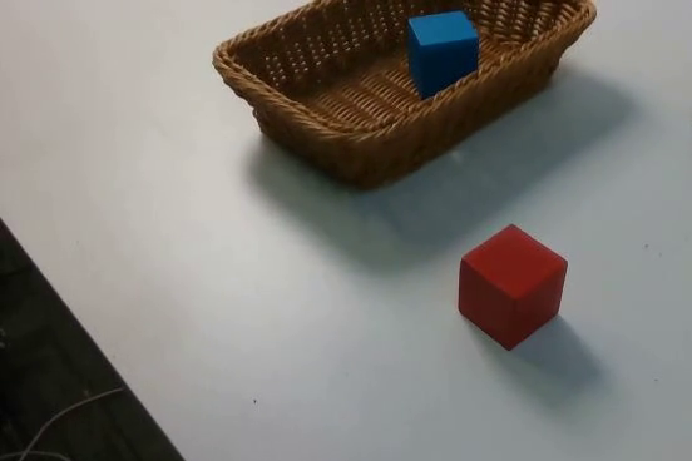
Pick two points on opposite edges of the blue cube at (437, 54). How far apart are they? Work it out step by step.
Real span ≈ 6.0 cm
Opposite edges: (409, 59), (478, 48)
Span in pixels = √((478 - 409)² + (59 - 48)²) = 70 px
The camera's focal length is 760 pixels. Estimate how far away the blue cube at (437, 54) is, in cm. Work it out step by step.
Depth = focal length · real span / span in pixels = 760 · 6.0 / 70 = 65.1 cm
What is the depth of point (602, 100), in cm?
68.5
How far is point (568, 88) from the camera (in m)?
0.70
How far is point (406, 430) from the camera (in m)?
0.46
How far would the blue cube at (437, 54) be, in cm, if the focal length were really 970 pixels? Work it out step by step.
Depth = focal length · real span / span in pixels = 970 · 6.0 / 70 = 83.1 cm
